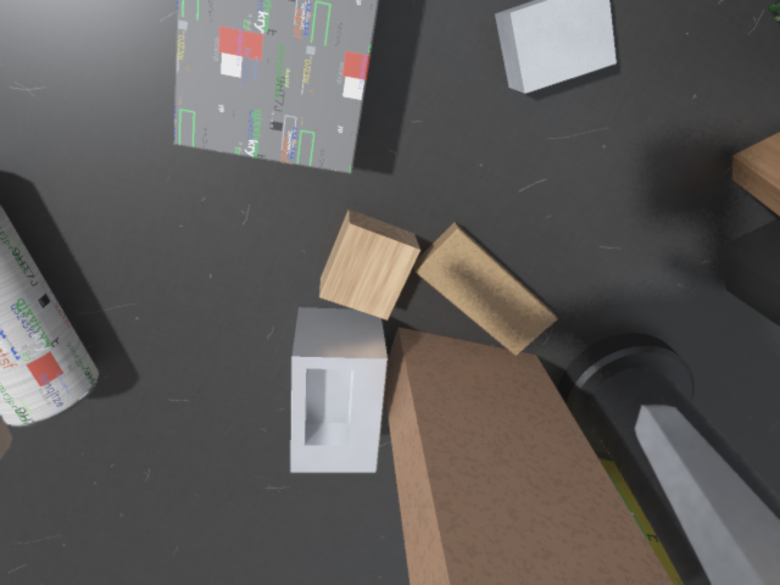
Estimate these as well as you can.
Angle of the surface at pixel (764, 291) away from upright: 0 degrees
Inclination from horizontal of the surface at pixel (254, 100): 0 degrees
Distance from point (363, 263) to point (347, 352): 2.0 inches
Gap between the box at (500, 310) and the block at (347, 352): 1.4 inches
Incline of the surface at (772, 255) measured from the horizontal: 90 degrees
